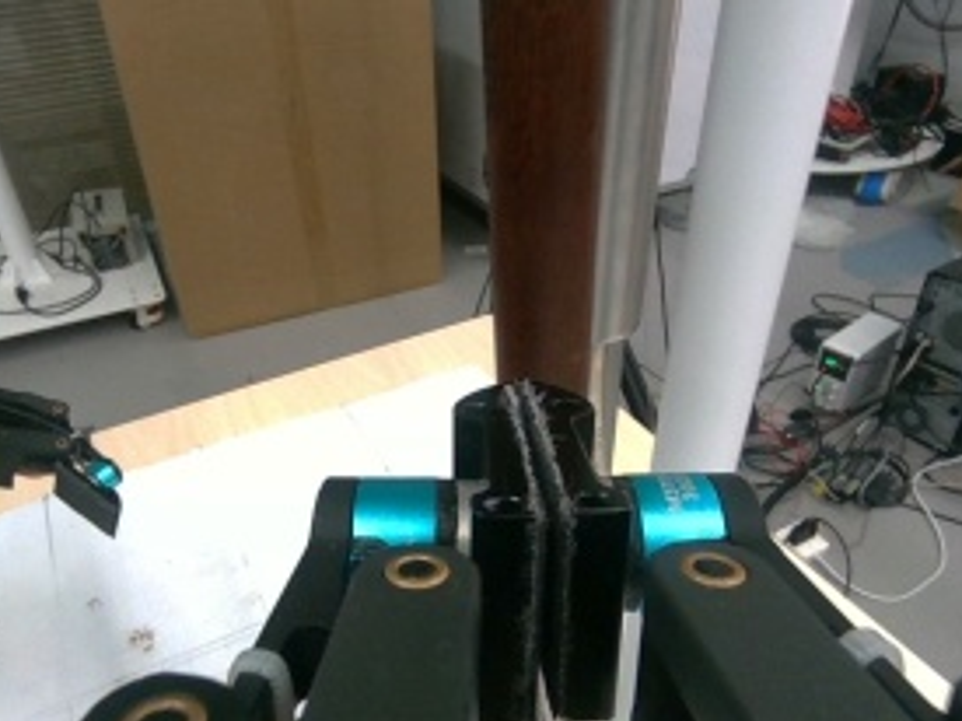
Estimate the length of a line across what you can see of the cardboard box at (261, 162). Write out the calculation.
Real size ≈ 72.2 cm
Edges: (145, 168), (435, 154)
Size in the image = √((435 - 145)² + (168 - 154)²) = 290 px
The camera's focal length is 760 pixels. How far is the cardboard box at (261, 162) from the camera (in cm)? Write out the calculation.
Depth = focal length × real size / size in the image = 760 × 72.2 / 290 = 189.2 cm
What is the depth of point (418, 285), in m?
2.205
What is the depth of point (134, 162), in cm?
236.5
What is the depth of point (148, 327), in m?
2.062
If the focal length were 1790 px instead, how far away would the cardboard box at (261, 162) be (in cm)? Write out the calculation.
Depth = focal length × real size / size in the image = 1790 × 72.2 / 290 = 445.6 cm
